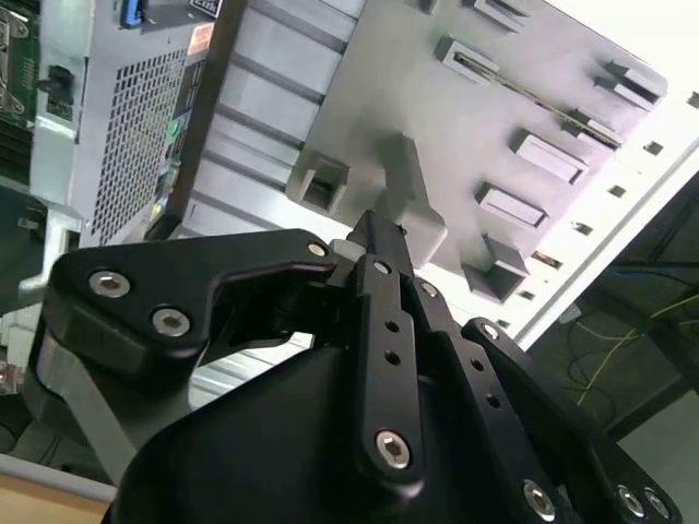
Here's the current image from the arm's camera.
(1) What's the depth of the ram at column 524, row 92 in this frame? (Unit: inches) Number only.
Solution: 12.1
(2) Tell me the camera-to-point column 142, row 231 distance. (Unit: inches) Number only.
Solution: 12.6
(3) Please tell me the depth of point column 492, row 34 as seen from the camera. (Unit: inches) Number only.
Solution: 11.4
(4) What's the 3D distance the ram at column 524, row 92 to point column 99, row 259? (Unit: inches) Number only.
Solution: 12.2
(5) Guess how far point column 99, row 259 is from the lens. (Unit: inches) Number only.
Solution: 3.1
